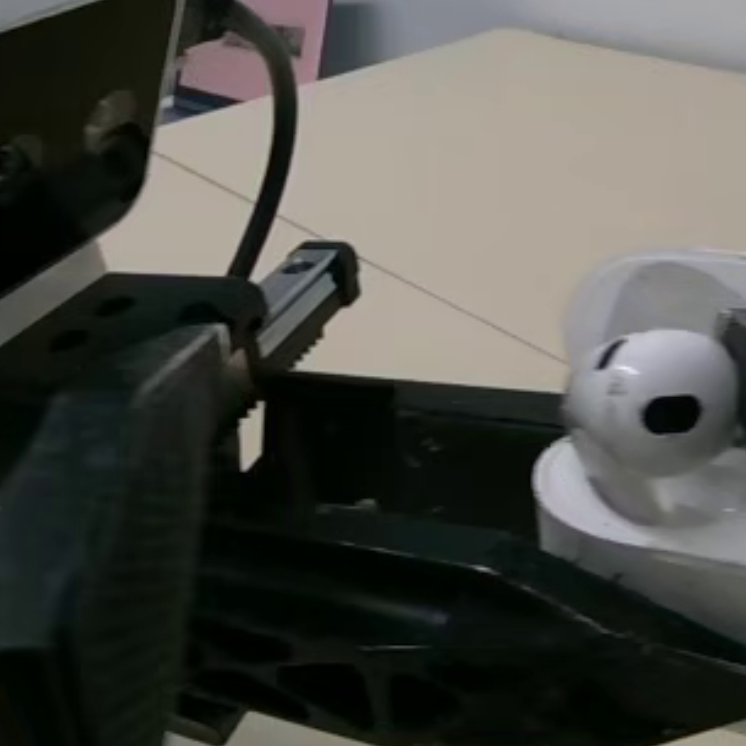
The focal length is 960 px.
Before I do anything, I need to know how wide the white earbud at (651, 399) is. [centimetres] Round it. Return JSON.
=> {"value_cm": 2}
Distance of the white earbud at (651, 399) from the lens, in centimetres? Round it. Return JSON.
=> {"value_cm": 10}
